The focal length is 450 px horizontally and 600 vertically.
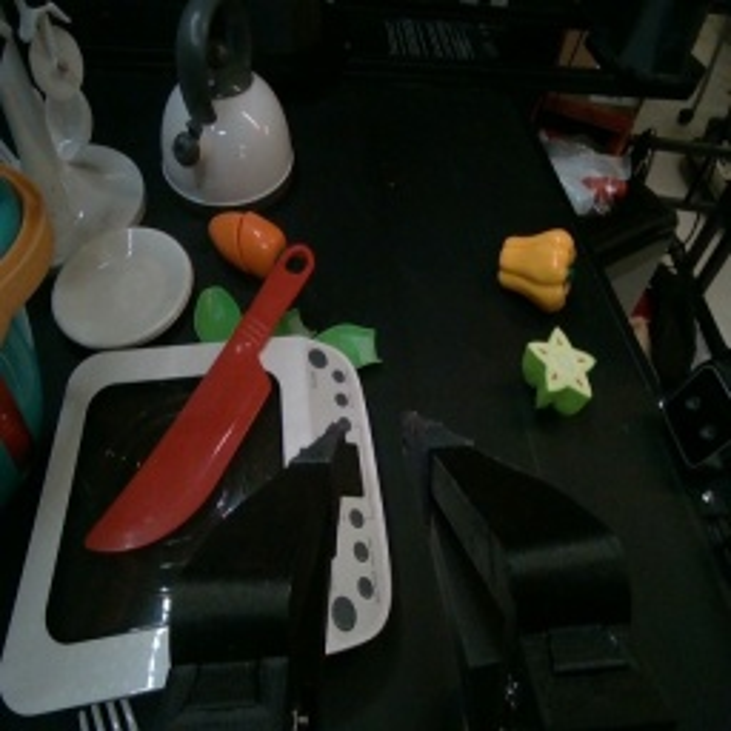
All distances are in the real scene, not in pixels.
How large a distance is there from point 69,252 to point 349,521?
28.2 cm

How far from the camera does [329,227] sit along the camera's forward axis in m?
0.400

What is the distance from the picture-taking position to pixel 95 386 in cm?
26.1

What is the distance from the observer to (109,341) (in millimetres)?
308

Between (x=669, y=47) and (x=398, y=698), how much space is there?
2.137 feet

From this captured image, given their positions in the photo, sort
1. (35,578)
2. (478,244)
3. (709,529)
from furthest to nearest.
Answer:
(478,244)
(709,529)
(35,578)

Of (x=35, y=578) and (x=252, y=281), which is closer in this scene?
(x=35, y=578)

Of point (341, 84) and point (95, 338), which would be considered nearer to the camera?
point (95, 338)

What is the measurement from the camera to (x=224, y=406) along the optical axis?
25.4 cm

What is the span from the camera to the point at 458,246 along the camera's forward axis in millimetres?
401

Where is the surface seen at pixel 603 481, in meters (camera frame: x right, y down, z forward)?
(0.158, 0.056, 0.297)

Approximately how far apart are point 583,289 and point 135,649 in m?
0.377

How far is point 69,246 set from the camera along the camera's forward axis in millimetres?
352

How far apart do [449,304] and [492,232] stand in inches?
3.49

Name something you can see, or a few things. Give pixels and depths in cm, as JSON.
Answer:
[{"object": "red spatula", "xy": [212, 401], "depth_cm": 25.6}, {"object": "kettle", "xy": [224, 115], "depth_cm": 36.9}, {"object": "yellow toy fruit", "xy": [535, 264], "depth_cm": 35.2}, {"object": "small green star slice", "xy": [561, 369], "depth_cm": 30.8}, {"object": "white board", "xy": [75, 543], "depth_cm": 21.8}]

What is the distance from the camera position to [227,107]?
0.370 meters

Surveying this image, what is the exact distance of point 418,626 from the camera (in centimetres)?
24.1

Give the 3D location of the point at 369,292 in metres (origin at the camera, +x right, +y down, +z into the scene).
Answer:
(0.002, -0.046, 0.365)
